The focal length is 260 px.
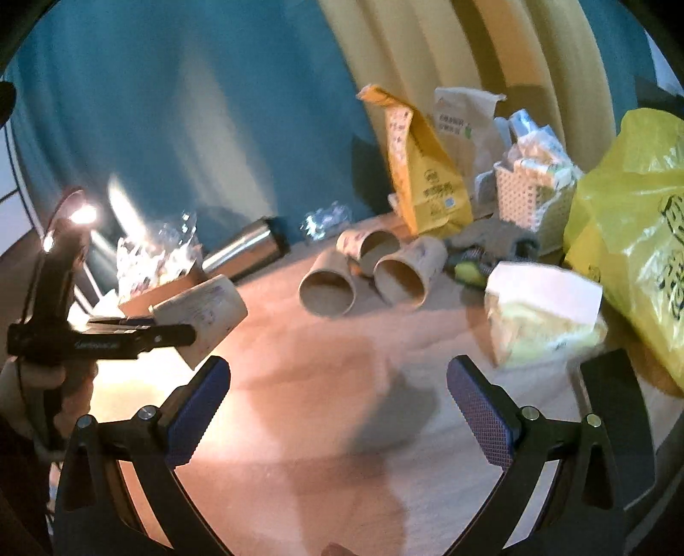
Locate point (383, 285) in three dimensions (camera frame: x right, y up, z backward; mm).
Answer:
(56, -5, -333)

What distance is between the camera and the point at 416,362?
0.827 feet

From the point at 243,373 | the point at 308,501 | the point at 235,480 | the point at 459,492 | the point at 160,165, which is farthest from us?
the point at 160,165

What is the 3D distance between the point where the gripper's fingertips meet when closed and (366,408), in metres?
0.13

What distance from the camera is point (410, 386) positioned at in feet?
0.77

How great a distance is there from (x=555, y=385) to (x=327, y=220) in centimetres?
44.9

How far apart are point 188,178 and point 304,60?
1.088 feet

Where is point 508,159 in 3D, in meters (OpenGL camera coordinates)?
(0.233, 0.167, -0.280)

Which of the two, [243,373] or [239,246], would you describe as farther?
[239,246]

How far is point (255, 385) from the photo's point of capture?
0.29 metres

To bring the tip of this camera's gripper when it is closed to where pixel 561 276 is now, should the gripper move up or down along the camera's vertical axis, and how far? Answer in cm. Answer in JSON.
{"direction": "up", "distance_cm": 4.0}

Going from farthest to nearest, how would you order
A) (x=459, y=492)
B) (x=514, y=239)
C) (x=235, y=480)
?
(x=514, y=239) > (x=235, y=480) > (x=459, y=492)

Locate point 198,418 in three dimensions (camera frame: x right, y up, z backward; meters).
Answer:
(-0.051, -0.050, -0.076)

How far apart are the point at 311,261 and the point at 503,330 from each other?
1.153ft

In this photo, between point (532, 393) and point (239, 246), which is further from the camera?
point (239, 246)

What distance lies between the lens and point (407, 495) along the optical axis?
0.15 metres

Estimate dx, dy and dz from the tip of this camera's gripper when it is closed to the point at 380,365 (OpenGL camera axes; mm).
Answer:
(42, -52, -136)

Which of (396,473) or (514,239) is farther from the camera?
(514,239)

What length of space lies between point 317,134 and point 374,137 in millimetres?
117

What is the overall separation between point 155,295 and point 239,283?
19.8 cm

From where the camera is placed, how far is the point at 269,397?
270mm

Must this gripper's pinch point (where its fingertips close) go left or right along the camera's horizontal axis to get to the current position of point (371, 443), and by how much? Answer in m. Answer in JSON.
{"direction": "right", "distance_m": 0.027}

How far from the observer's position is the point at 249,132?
422mm

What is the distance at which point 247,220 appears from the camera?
0.55 meters

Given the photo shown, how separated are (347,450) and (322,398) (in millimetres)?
65

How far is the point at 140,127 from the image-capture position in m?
0.35

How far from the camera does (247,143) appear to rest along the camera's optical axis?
434 mm
